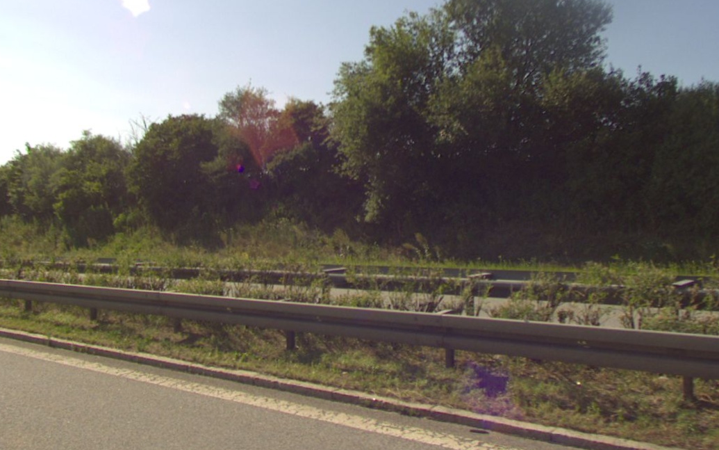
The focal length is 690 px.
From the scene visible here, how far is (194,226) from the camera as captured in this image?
117 ft

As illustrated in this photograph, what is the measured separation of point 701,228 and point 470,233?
24.5 ft

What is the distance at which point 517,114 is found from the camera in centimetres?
2386

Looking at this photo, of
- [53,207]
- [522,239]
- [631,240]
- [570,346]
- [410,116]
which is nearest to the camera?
[570,346]

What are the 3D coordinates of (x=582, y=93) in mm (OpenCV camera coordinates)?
(6971, -4034, 22689)

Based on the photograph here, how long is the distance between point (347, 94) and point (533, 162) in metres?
7.51

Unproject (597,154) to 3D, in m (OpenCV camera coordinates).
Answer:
(7.65, -2.24, 23.41)

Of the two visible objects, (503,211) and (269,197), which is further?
(269,197)

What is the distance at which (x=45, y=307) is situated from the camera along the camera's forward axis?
11.3 m

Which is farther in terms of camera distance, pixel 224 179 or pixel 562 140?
pixel 224 179

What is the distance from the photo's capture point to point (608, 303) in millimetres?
6664

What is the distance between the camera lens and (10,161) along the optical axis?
50.5 m

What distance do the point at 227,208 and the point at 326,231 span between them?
8.60 metres

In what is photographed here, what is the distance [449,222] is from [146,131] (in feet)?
67.2

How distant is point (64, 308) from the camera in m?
10.7

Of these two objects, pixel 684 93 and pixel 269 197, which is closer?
pixel 684 93

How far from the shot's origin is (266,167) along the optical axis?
103 ft

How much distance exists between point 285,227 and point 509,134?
1140cm

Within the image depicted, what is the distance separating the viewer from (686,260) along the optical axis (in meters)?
20.9

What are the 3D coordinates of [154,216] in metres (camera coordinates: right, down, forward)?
(-11.77, -0.49, 38.81)

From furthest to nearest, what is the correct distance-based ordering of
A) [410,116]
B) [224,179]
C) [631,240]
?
[224,179], [410,116], [631,240]

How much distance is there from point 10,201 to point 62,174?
12.7 meters

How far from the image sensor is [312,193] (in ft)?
108
